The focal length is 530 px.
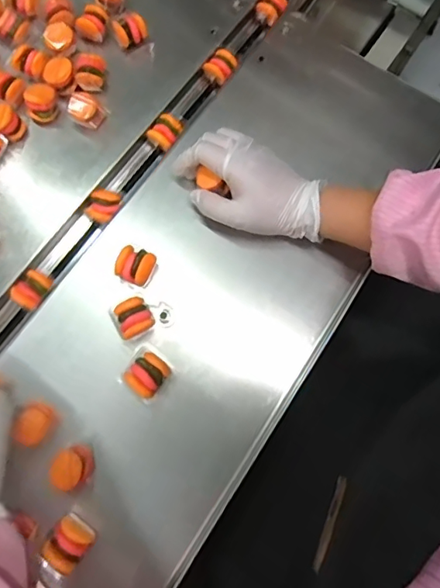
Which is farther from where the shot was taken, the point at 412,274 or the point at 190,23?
the point at 190,23

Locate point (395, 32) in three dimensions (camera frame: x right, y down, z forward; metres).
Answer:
(0.211, -0.314, 0.590)

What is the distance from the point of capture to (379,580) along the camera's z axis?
0.834ft

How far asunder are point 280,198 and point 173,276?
12.9 cm

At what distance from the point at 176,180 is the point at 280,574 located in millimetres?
344

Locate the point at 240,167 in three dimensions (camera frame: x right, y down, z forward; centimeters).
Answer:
(1.8, -11.3, 46.0)

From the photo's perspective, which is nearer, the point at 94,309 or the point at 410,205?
the point at 410,205

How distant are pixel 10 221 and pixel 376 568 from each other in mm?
417

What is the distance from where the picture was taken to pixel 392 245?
1.391 feet

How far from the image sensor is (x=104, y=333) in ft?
1.68

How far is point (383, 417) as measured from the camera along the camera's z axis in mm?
467

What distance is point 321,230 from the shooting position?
0.47 meters

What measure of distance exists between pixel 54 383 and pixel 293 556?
23.9 centimetres

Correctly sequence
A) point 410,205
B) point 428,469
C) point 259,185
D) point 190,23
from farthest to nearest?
point 190,23 → point 259,185 → point 410,205 → point 428,469

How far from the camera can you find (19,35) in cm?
53.0

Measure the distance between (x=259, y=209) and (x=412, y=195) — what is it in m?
0.13

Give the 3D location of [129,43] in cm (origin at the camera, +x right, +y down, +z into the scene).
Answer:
(-9.7, -26.9, 53.6)

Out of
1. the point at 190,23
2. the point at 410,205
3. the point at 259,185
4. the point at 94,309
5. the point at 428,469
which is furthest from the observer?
the point at 190,23

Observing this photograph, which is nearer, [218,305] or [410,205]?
[410,205]

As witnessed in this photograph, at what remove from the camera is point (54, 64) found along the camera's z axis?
512 millimetres

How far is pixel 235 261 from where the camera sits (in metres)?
0.51

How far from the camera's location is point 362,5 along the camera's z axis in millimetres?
595

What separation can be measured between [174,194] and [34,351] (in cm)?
19.2
